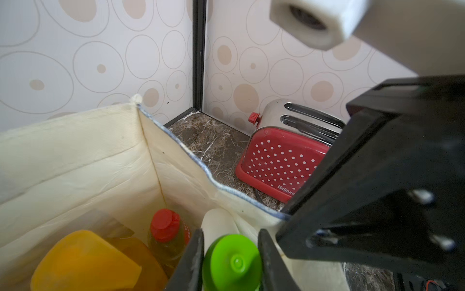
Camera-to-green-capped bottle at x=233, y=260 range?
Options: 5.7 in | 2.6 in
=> 2.6 in
